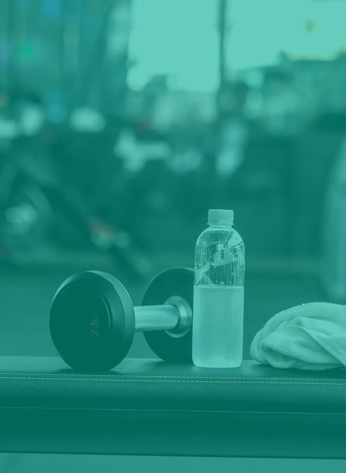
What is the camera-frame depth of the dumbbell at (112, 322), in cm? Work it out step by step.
Edge pixels: (49, 319), (192, 319)
True size across the view ≈ 17.0 cm
Size in the image = 192 - 49 = 143 px
Focal length ≈ 1520 px
Depth = focal length × true size / size in the image = 1520 × 17.0 / 143 = 180.7 cm
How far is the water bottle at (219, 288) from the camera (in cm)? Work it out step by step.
Edge pixels: (221, 209), (217, 367)
True size across the view ≈ 19.3 cm
Size in the image = √((221 - 217)² + (367 - 209)²) = 158 px
Depth = focal length × true size / size in the image = 1520 × 19.3 / 158 = 185.7 cm
